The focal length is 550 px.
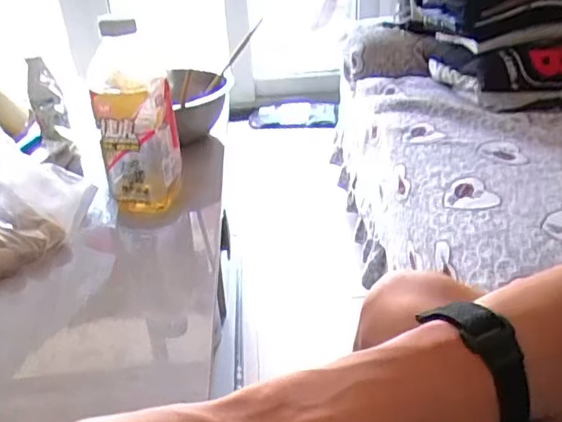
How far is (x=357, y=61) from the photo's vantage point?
1402mm

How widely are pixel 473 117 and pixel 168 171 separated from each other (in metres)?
0.625

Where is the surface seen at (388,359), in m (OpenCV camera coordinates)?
(0.055, 0.076, 0.283)

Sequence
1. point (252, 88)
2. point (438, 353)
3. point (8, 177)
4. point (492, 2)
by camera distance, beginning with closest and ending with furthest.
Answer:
point (438, 353), point (8, 177), point (492, 2), point (252, 88)

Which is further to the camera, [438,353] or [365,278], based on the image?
[365,278]

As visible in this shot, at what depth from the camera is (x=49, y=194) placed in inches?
24.09

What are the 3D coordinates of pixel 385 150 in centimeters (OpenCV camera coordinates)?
(20.3, -11.7, 106.6)

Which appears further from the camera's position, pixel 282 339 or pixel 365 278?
pixel 282 339

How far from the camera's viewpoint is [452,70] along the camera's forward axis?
1.152 m

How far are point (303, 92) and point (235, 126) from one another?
0.463 m

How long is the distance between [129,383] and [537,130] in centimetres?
78.6

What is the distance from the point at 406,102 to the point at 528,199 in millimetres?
441

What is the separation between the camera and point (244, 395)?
0.251m

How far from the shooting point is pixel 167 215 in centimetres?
69.1

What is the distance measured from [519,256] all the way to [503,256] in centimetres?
1.8

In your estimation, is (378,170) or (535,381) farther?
(378,170)

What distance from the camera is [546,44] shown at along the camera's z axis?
41.84 inches

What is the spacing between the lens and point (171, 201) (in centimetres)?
68.3

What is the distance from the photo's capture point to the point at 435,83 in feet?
3.996

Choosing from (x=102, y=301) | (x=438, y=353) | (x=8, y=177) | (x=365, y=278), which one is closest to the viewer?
(x=438, y=353)

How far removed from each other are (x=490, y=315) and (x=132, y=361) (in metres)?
0.516

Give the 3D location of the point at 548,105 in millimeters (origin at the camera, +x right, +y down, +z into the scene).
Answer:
(507, -201, 1041)

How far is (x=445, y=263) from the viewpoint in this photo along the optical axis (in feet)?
2.458
